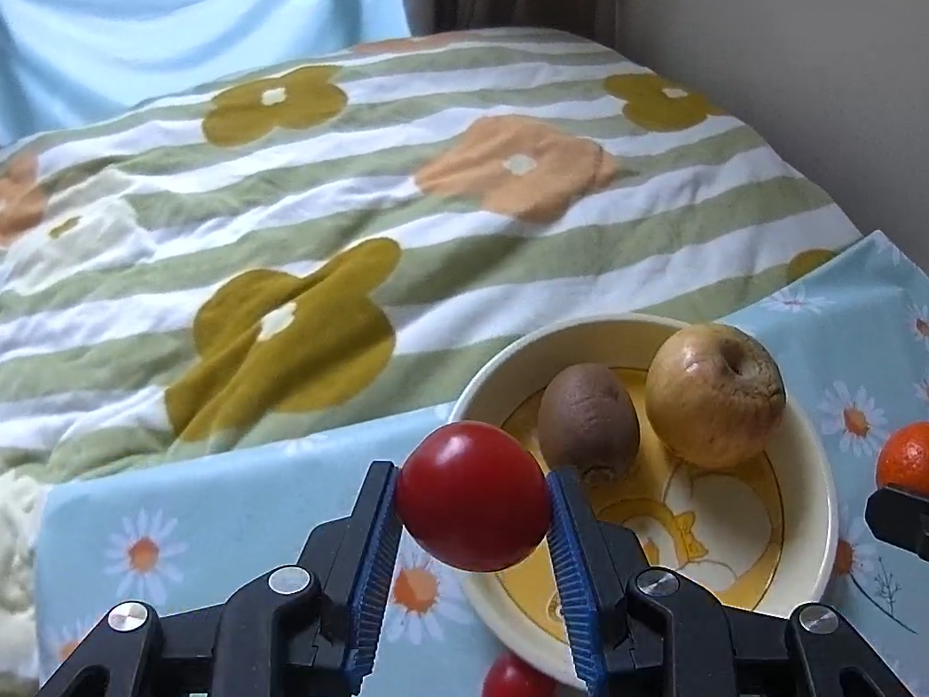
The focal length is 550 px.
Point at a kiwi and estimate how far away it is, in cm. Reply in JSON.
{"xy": [586, 422], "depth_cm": 24.6}
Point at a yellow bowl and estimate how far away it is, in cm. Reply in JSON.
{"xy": [810, 456], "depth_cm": 24.5}
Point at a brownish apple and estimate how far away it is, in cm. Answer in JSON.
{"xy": [713, 391], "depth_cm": 22.6}
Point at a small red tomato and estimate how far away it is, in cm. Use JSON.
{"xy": [516, 688], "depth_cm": 18.6}
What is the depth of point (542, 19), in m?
1.269
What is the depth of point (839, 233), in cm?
64.9
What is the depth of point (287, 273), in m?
0.621
